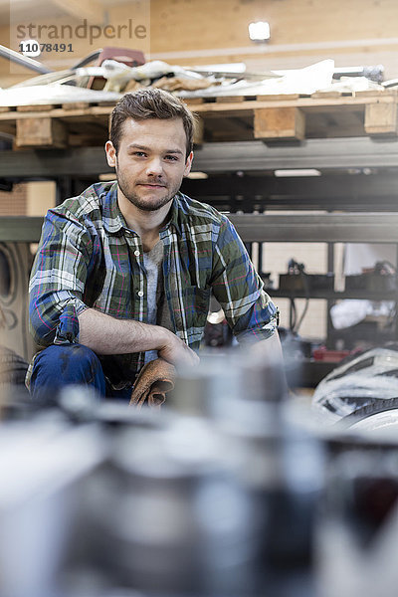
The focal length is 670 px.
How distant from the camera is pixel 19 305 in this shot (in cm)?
342

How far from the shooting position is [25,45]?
4410 mm

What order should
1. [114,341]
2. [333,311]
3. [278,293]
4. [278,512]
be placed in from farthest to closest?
[333,311] → [278,293] → [114,341] → [278,512]

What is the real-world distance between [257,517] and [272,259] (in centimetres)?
836

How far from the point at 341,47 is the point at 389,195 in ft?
10.5

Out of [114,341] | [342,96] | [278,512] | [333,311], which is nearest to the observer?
[278,512]

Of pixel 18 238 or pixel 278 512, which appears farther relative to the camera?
pixel 18 238

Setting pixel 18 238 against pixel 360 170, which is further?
pixel 360 170

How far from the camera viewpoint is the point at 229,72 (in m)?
2.74

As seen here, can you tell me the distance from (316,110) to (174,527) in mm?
2464

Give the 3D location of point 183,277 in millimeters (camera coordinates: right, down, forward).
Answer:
(-53, -74, 2297)

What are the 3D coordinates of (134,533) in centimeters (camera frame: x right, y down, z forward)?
(-4, 16, 44)

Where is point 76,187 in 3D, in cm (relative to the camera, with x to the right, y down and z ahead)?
(-63, -57, 340)

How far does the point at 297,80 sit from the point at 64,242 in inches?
45.3

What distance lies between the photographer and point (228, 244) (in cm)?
234

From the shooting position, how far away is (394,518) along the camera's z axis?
1.64ft

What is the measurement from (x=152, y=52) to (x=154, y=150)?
5329 mm

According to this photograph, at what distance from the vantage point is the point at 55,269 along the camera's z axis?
6.83 feet

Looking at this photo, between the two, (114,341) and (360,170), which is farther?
(360,170)

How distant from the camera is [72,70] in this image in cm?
302

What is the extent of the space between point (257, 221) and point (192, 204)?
0.36 m

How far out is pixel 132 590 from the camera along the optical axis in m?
0.44

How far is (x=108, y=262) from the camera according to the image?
2230 mm
